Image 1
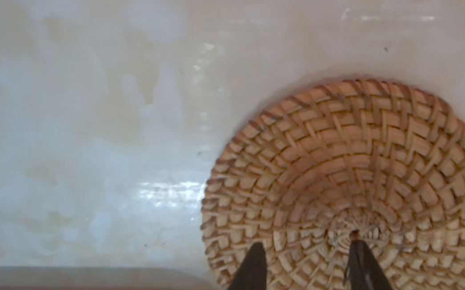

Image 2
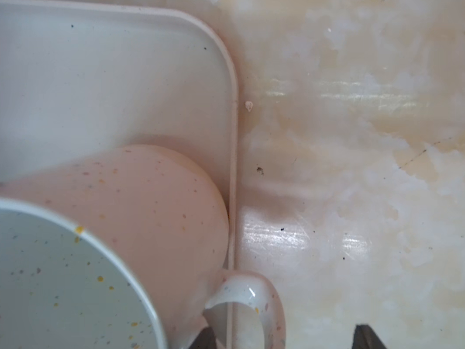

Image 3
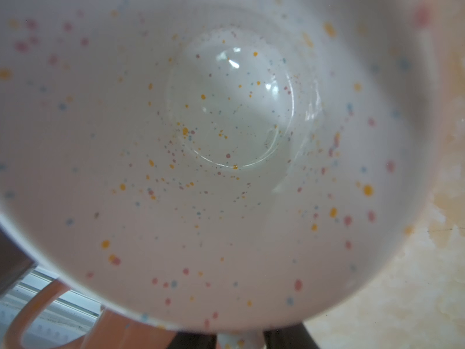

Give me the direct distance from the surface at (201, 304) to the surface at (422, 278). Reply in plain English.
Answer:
Roughly 21.1 cm.
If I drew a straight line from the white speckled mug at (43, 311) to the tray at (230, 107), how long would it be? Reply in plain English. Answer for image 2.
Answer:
Roughly 12.2 cm.
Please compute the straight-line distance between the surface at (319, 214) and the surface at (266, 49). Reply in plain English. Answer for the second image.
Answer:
That's roughly 9.3 cm.
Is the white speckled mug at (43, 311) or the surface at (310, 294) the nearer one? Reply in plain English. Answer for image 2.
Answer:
Going with the white speckled mug at (43, 311).
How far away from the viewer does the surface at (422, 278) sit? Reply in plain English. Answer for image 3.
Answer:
It's about 16.5 cm away.
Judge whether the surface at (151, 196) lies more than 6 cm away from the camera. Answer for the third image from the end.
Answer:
yes
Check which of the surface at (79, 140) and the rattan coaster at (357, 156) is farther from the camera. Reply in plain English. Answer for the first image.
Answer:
The surface at (79, 140), by depth.
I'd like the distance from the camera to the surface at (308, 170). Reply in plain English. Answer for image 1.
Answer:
10.2 cm, roughly.
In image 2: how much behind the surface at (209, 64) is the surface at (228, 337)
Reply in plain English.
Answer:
Around 4.1 cm deeper.
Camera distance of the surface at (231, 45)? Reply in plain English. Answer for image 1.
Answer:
I'd estimate 9.5 cm.
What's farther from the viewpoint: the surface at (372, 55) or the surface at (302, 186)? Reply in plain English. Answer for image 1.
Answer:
The farther one is the surface at (302, 186).
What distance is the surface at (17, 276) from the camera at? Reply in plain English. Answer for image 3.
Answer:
I'd estimate 10.6 cm.
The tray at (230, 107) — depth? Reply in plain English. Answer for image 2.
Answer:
Looks like 16.4 cm.
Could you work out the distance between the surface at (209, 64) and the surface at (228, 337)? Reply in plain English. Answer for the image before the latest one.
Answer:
Best guess: 16.3 cm.
